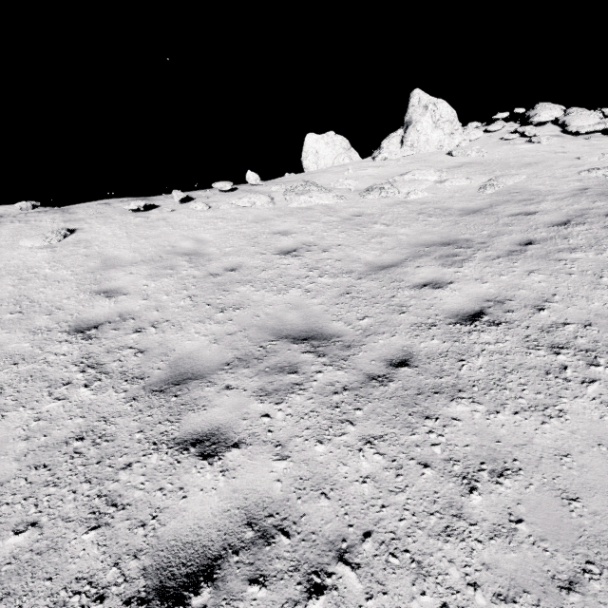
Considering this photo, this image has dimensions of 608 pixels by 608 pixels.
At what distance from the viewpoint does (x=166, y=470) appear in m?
2.72

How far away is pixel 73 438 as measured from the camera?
318cm

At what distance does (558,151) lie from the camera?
1088 cm

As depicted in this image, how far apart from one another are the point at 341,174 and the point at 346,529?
43.0ft

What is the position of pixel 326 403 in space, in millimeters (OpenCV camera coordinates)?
(235, 1046, 3203)

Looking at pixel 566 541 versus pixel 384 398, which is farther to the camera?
pixel 384 398

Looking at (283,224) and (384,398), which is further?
(283,224)

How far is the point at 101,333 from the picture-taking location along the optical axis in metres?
4.73

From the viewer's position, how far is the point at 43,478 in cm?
279

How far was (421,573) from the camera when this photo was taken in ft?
6.20

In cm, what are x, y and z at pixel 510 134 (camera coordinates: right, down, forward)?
(859, -705, 1264)

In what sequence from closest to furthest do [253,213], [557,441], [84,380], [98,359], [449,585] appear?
[449,585]
[557,441]
[84,380]
[98,359]
[253,213]

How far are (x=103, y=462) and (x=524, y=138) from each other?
54.6 feet

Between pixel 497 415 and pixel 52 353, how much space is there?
562cm

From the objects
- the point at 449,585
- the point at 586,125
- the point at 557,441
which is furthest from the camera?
the point at 586,125

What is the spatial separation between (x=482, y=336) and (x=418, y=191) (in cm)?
730

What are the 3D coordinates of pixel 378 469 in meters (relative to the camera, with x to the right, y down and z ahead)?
(0.61, 1.36, 2.50)

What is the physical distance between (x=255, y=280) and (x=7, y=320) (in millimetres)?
4113

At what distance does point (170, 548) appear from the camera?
217cm

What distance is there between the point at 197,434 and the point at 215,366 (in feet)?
3.59

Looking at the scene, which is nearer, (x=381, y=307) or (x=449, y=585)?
(x=449, y=585)

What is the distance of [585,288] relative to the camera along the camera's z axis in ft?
14.0

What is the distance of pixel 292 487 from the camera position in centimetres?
245
